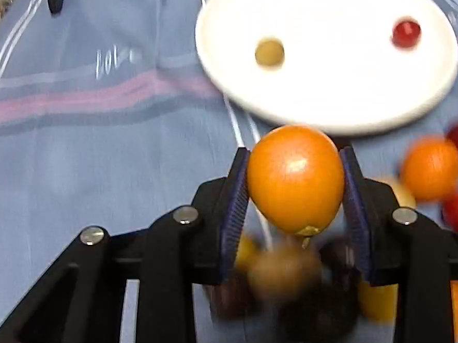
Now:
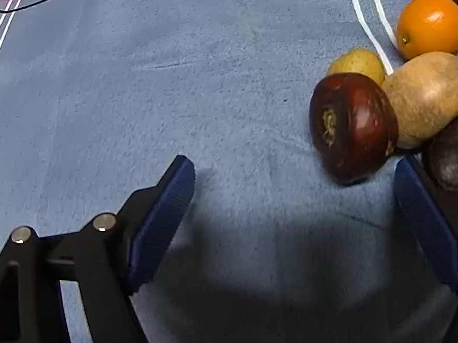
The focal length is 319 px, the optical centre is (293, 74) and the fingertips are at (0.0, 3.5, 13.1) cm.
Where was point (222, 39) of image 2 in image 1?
[141, 203]
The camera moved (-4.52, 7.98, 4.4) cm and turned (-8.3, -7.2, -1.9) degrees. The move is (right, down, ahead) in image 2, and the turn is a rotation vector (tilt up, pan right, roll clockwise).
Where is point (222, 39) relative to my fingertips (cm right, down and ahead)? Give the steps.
Same point in image 1: (141, 203)
Lens distortion: too large to triangulate
Depth: about 17.7 cm
Right of the camera = (x - centre x) * depth / focal length = (222 - 293) * 17.7 / 319 = -3.9 cm
Down from the camera = (y - centre y) * depth / focal length = (39 - 74) * 17.7 / 319 = -1.9 cm
Offset = (right, down, depth) - fingertips = (-3.9, -1.9, 17.7) - (0.0, 3.5, 13.1) = (-3.9, -5.4, 4.6) cm
Between the fingers? no
